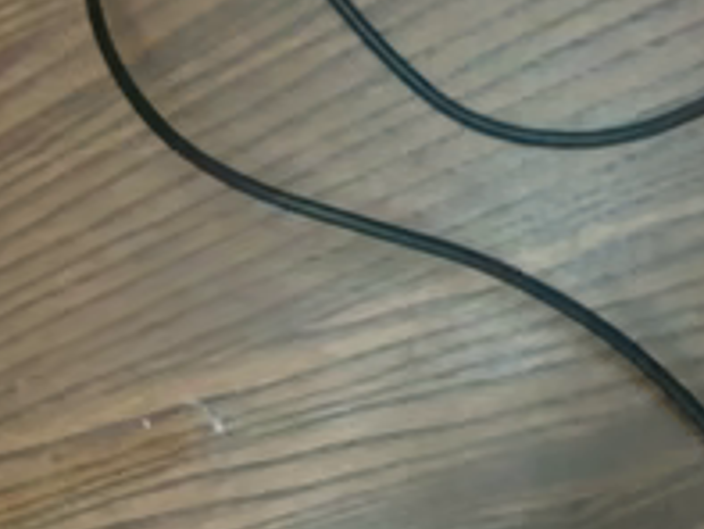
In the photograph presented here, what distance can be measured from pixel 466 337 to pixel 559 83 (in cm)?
7.9

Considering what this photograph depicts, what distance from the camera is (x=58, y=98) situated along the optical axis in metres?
0.374

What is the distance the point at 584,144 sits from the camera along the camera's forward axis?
0.343 meters

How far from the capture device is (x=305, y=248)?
355 mm

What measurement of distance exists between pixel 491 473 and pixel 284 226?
0.317ft

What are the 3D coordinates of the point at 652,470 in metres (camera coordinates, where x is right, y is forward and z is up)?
(0.085, 0.333, -0.059)

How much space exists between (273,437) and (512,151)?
111 mm

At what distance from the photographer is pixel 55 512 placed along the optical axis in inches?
14.21

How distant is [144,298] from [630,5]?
6.68 inches

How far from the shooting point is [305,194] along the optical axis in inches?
14.05

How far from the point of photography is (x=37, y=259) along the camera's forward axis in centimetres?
37.0

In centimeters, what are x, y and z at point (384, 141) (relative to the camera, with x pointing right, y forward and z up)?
(0.9, 35.4, 3.7)

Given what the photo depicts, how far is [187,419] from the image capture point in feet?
1.170

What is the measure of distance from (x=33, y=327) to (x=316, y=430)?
98mm

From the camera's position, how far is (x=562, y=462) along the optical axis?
1.107 feet

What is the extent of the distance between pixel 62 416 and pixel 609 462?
0.169 metres

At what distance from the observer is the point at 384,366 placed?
34.8cm

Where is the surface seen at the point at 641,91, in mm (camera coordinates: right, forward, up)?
(83, 343, 49)
